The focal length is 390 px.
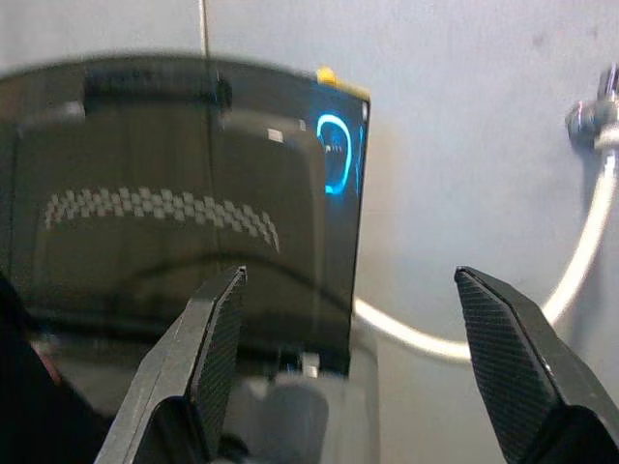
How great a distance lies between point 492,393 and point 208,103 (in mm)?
351

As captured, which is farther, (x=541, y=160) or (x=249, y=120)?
(x=541, y=160)

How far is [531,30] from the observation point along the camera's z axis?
0.437m

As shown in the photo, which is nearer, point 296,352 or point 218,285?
point 218,285

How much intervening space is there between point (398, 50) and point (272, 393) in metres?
0.392

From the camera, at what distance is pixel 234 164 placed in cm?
37.7

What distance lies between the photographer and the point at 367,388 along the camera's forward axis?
324mm

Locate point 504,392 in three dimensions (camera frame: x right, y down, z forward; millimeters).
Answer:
(42, 36, 85)

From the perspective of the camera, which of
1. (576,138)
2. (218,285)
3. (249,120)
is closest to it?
(218,285)

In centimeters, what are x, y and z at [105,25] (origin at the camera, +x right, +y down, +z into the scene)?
(-25.1, -24.9, 48.0)

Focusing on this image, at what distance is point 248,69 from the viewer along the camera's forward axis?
1.187 feet

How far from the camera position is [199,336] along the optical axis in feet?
0.260

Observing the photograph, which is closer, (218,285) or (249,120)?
(218,285)

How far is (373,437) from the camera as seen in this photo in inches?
10.64

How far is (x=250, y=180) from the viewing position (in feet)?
1.234

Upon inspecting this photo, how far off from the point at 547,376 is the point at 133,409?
7.5 cm

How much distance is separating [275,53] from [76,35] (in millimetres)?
252

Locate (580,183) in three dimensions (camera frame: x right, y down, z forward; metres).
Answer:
(0.315, -0.052, 0.454)

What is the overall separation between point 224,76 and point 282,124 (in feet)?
0.241

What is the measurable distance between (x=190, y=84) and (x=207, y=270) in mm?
184

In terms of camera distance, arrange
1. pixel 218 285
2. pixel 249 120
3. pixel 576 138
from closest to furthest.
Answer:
pixel 218 285, pixel 249 120, pixel 576 138

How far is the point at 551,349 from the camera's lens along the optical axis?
7.7 cm

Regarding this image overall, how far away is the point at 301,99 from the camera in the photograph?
351 millimetres
